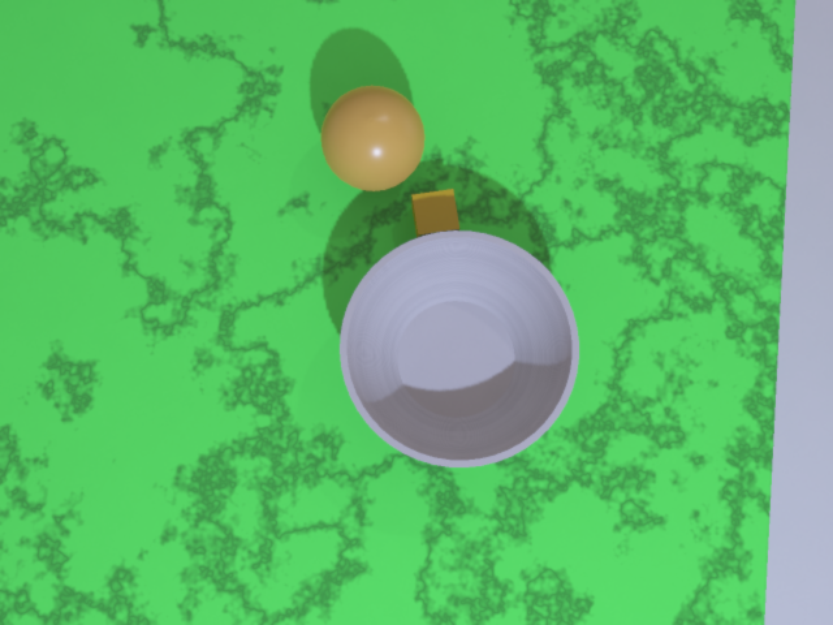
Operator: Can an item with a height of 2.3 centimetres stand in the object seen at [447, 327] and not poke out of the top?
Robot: Yep
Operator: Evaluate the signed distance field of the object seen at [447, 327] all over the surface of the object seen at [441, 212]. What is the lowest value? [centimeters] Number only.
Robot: 1.8
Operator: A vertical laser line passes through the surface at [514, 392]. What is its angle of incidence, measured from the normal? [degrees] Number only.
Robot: 51
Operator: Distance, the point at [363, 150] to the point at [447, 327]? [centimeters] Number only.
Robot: 12.4
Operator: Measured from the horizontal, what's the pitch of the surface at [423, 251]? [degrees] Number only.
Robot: 67
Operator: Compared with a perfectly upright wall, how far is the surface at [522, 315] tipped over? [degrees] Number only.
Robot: 37
